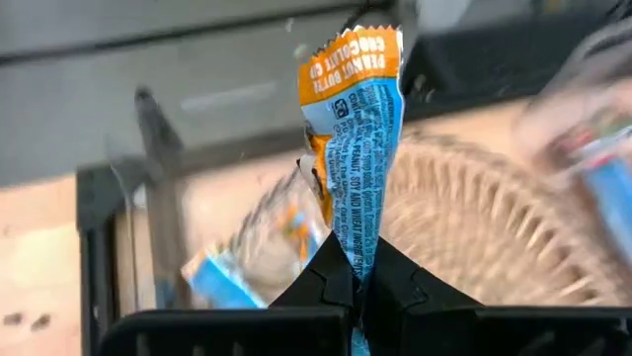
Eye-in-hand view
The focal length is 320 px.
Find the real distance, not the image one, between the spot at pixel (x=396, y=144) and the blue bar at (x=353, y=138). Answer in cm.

1.1 centimetres

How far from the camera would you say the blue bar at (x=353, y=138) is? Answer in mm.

77 millimetres

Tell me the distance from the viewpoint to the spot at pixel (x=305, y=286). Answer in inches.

2.6 inches

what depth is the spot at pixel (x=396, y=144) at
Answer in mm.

77 millimetres

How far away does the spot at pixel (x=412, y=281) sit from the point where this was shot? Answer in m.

0.067 metres

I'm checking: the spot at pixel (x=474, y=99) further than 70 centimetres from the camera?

no

